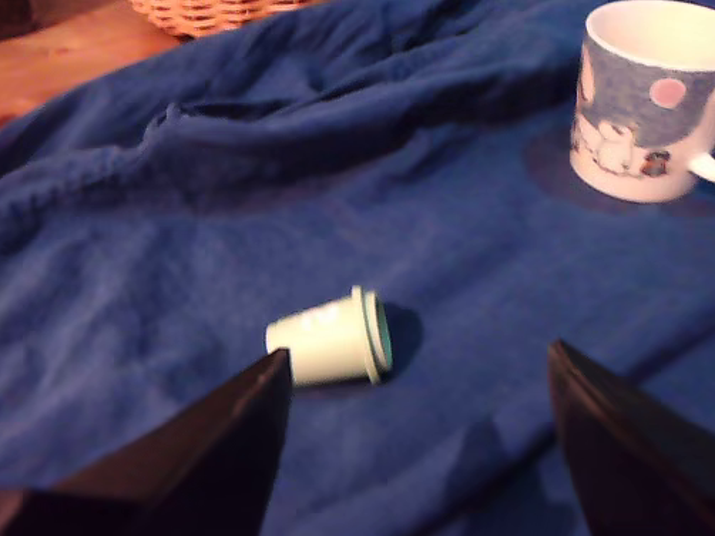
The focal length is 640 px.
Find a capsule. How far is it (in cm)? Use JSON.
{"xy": [332, 337], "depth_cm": 23.5}
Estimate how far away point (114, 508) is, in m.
0.067
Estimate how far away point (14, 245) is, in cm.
28.6
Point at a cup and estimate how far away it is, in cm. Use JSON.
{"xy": [658, 94], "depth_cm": 30.0}
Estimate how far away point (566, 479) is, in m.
0.219
